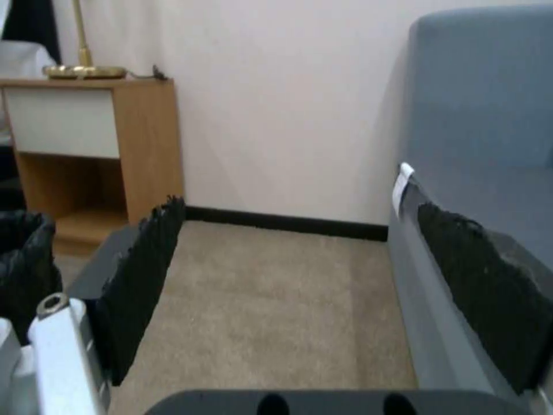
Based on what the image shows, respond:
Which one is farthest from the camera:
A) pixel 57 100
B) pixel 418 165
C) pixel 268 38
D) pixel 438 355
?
pixel 268 38

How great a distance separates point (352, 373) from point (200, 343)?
35.9 centimetres

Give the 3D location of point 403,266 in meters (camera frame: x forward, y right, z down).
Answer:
(0.687, 0.310, 0.108)

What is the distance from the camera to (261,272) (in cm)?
92.1

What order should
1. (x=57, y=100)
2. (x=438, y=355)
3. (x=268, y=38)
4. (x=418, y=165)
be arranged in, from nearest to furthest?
1. (x=438, y=355)
2. (x=418, y=165)
3. (x=57, y=100)
4. (x=268, y=38)

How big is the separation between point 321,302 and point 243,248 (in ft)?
1.157

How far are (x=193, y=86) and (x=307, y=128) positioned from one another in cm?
46.7

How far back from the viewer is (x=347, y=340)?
0.700 metres

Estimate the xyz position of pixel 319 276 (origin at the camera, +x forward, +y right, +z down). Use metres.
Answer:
(0.917, 0.138, 0.168)

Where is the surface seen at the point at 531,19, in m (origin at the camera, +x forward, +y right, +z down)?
(0.716, 0.646, -0.358)

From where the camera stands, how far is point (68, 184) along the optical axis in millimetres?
1074

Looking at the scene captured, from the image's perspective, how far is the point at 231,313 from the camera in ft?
2.510

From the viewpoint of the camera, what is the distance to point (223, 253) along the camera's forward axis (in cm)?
101.3

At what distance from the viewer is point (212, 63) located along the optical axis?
3.500 ft

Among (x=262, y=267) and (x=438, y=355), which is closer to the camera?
(x=438, y=355)

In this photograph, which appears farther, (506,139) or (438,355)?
(506,139)

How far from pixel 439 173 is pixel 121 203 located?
1.144 metres

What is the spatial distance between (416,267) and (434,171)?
202 mm

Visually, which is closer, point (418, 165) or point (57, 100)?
point (418, 165)

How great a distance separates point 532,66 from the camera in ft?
2.378

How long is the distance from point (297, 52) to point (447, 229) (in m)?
0.982

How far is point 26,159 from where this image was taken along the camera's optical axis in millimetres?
927

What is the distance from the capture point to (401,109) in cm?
96.3
